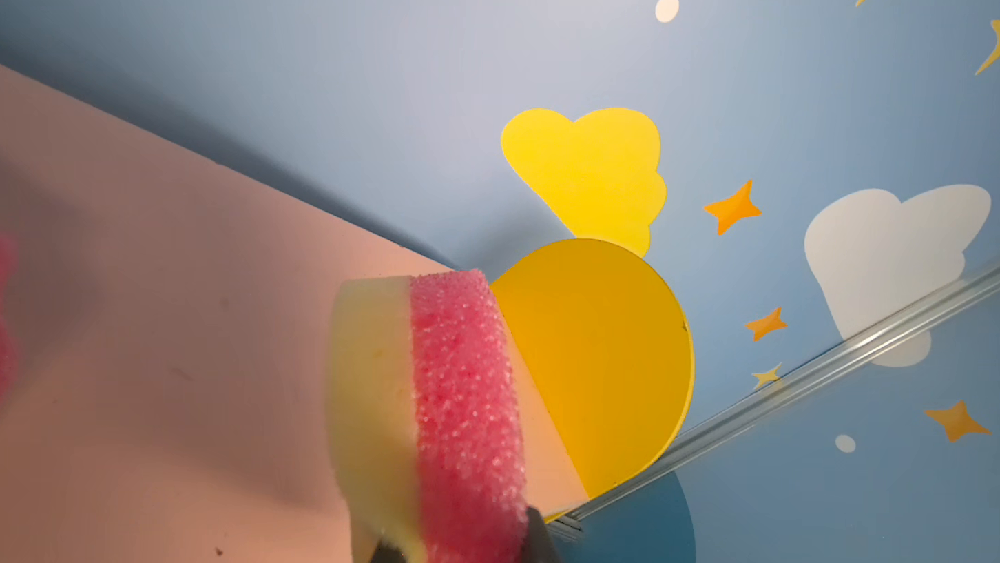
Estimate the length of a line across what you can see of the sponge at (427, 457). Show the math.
True size ≈ 3.6 cm
Edges: (334, 466), (522, 449)
Apparent size = √((522 - 334)² + (466 - 449)²) = 189 px
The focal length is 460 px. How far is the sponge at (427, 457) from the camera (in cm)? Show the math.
Depth = focal length × true size / apparent size = 460 × 3.6 / 189 = 8.8 cm
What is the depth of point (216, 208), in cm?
22.9
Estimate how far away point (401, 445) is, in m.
0.083
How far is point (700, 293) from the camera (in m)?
0.645
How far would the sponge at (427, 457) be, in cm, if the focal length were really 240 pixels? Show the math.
Depth = focal length × true size / apparent size = 240 × 3.6 / 189 = 4.6 cm
